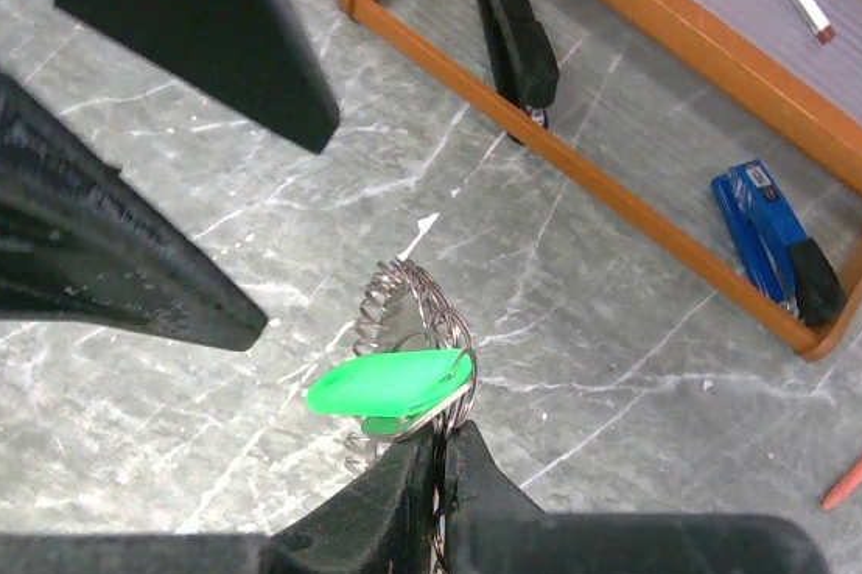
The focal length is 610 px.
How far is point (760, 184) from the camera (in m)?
0.50
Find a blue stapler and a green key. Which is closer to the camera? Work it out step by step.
Blue stapler: pixel (788, 266), depth ~ 48.6 cm
Green key: pixel (386, 383), depth ~ 13.7 cm
Depths: 13.7 < 48.6
Closer: green key
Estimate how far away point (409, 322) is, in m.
0.18
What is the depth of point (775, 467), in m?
0.49
